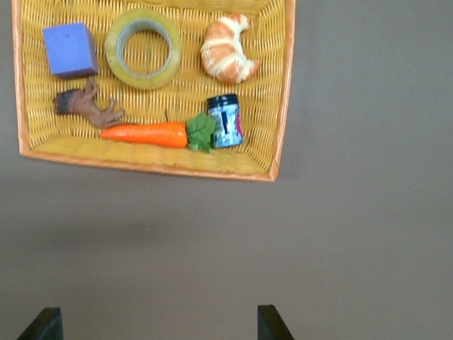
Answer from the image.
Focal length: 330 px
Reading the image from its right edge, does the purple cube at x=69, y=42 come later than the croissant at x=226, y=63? Yes
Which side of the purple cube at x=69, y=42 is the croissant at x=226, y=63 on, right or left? Right
